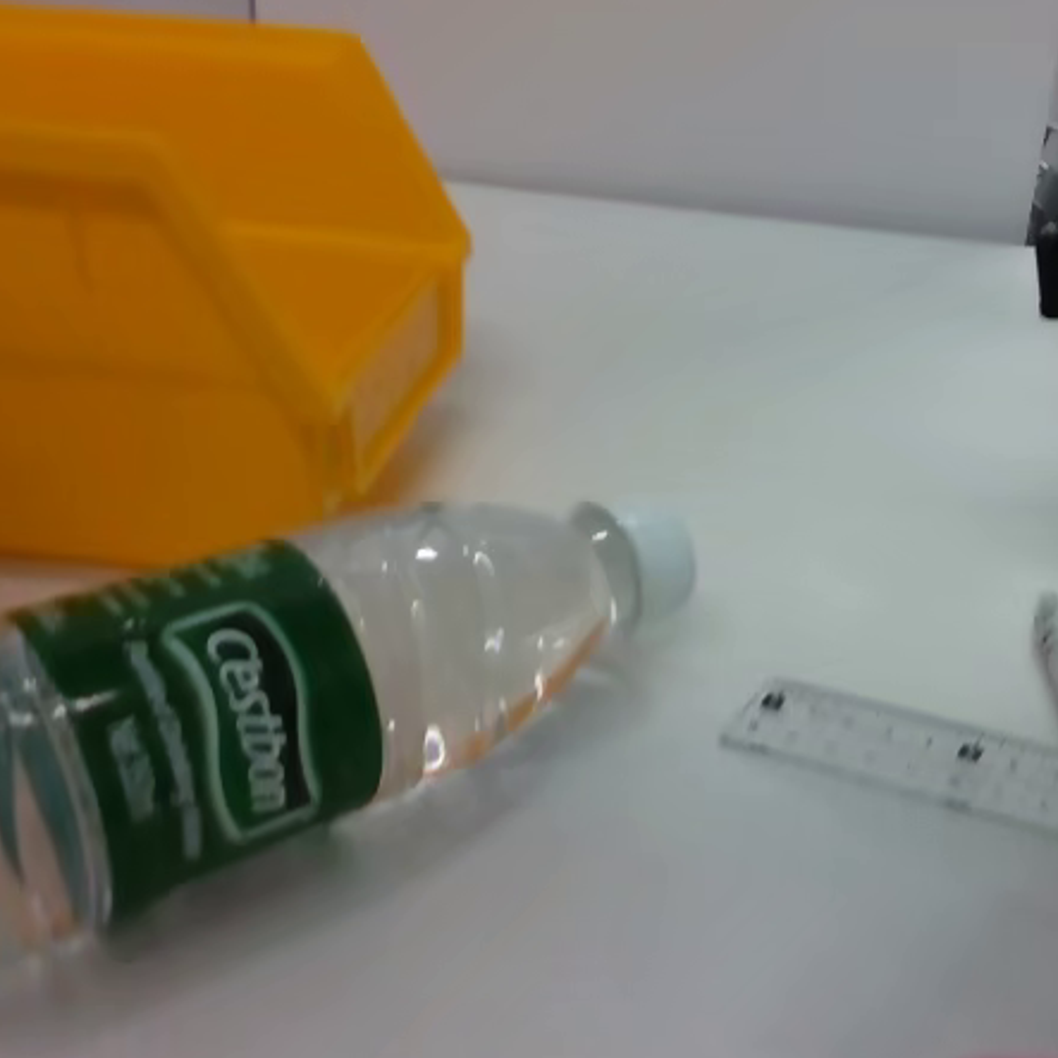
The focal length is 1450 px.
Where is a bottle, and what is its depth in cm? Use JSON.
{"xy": [149, 729], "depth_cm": 25.4}
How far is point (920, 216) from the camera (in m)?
0.744
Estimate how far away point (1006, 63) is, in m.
0.705
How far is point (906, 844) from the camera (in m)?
0.317
